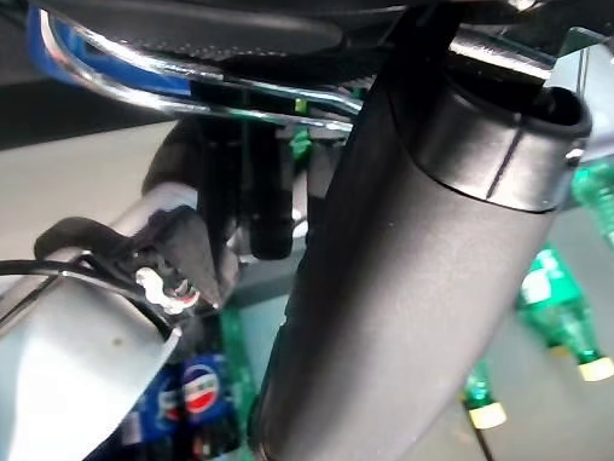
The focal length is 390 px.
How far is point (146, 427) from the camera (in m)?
0.443
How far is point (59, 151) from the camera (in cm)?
68.2
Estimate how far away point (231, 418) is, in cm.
45.6
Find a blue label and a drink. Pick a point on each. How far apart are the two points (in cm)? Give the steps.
Blue label: at (204, 381), depth ≈ 46.2 cm
Drink: at (212, 420), depth ≈ 44.7 cm
Offset across the image ≈ 3.8 cm
Depth offset = 46.2 - 44.7 = 1.5 cm
Total distance = √(offset across the image² + depth offset²) = √(3.8² + 1.5²) = 4.1 cm
